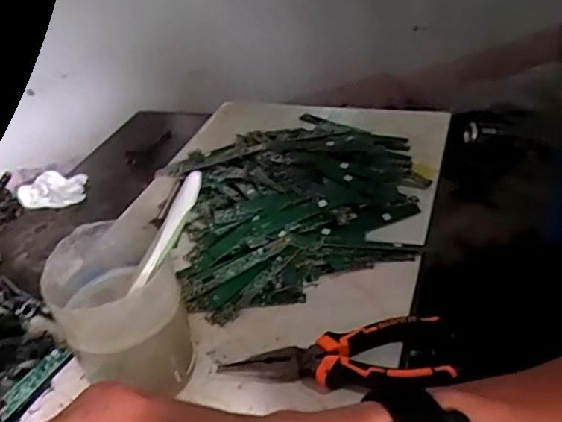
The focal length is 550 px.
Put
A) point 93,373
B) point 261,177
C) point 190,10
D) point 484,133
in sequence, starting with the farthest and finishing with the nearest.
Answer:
point 190,10 > point 484,133 > point 261,177 > point 93,373

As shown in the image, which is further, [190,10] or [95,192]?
[190,10]

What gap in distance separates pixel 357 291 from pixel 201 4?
0.974 metres

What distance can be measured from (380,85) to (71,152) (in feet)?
2.429

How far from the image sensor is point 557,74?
3.927ft

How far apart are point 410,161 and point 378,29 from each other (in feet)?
2.530

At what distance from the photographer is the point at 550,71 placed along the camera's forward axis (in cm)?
118.5

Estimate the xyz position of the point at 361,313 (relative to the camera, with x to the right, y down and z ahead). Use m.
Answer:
(0.061, 0.078, 0.416)

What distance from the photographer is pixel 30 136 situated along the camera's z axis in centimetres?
121.1

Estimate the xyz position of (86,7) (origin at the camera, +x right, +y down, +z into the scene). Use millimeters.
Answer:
(-437, -457, 1222)

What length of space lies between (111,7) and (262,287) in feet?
3.251

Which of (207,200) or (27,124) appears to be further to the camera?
(27,124)

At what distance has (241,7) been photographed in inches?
48.05

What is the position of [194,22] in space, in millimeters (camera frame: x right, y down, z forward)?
(-198, -433, 1256)

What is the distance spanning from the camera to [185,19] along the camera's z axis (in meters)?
1.239

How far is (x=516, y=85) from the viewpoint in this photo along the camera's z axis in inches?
47.68

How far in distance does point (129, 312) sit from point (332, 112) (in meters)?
0.408

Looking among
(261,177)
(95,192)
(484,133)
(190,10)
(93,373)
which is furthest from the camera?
(190,10)

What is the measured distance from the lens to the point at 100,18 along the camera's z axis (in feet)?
3.977

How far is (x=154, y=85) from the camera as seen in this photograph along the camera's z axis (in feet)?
4.294

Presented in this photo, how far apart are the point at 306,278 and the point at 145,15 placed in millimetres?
985

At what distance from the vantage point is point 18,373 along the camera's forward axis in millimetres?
394
